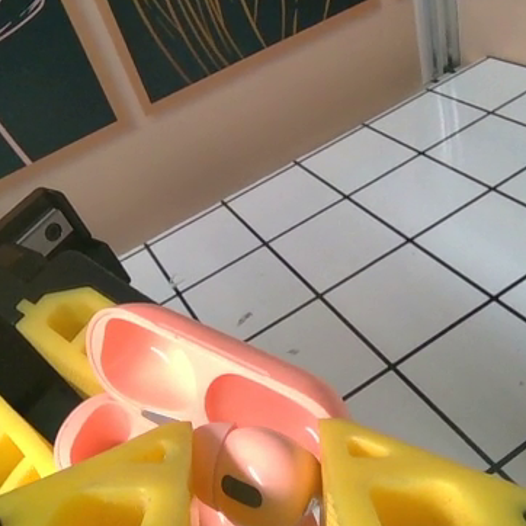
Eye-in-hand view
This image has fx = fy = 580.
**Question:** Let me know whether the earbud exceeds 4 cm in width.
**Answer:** no

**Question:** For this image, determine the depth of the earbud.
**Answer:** The earbud sits about 8.1 cm away.

